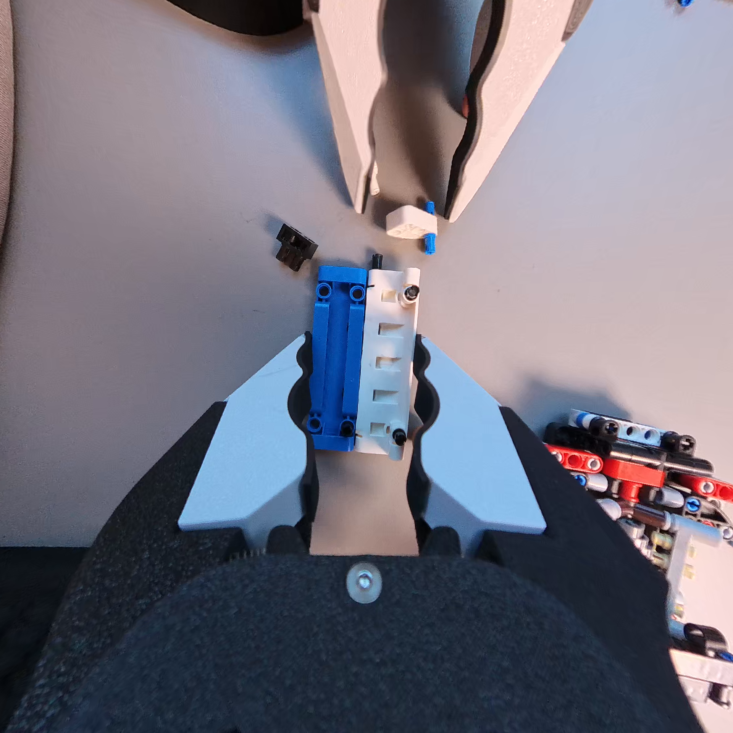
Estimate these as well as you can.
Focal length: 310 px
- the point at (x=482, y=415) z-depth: 88mm
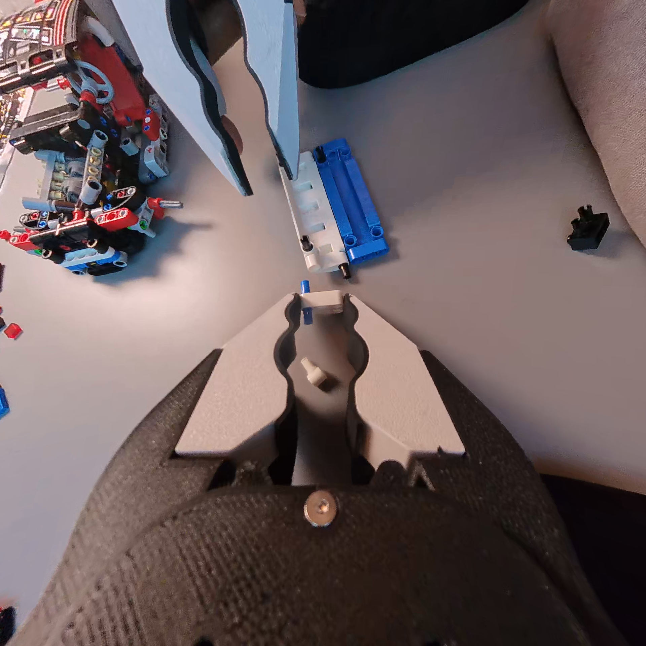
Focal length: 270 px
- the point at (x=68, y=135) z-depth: 163mm
